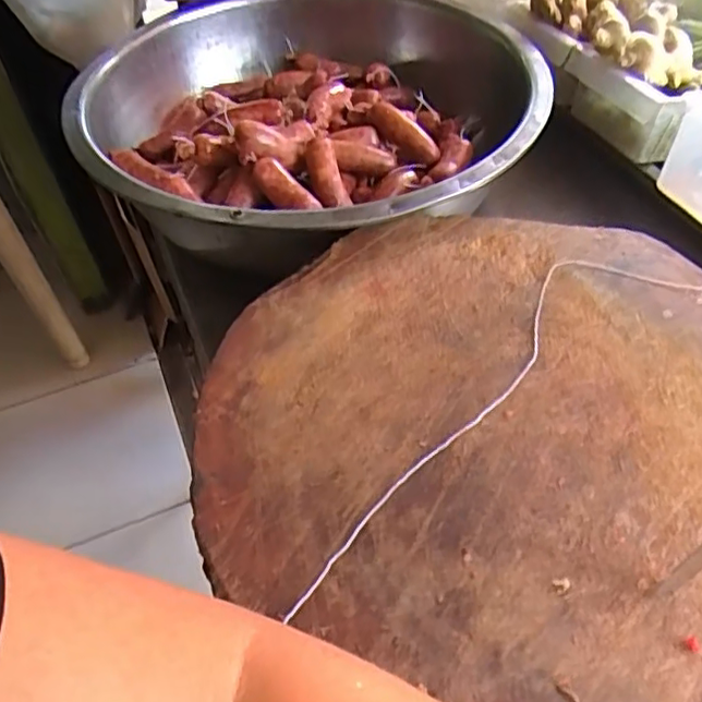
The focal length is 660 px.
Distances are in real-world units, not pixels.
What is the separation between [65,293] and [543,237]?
1.19 meters

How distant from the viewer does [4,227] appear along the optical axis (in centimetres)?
119.3

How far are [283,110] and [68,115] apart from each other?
0.20m

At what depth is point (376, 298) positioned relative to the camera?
1.573 feet

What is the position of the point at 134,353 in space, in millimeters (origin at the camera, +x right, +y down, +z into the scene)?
(-477, 7, 1460)

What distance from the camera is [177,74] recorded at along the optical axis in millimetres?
711

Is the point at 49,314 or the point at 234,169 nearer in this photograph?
the point at 234,169

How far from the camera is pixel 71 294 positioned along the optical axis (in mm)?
1428

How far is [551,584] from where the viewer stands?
0.33 meters

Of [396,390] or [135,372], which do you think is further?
[135,372]

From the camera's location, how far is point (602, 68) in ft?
2.07

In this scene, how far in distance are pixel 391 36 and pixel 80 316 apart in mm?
966

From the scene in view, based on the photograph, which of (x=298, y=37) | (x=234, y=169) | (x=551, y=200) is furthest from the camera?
(x=298, y=37)

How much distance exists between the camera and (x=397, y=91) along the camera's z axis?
2.427 ft

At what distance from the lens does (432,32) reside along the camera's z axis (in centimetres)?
76.1

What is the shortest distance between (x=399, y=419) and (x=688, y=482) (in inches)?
6.53

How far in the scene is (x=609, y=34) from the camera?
628mm

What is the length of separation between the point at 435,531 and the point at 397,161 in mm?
391

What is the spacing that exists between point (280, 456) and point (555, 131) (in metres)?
0.51

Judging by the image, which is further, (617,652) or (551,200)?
(551,200)

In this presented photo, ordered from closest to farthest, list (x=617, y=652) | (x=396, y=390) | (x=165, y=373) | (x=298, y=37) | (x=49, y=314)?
1. (x=617, y=652)
2. (x=396, y=390)
3. (x=298, y=37)
4. (x=49, y=314)
5. (x=165, y=373)

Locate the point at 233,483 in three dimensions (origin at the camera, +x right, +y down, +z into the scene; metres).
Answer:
(-0.067, 0.076, 0.375)

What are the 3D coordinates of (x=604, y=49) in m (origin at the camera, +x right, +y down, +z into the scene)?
(0.235, -0.279, 0.620)
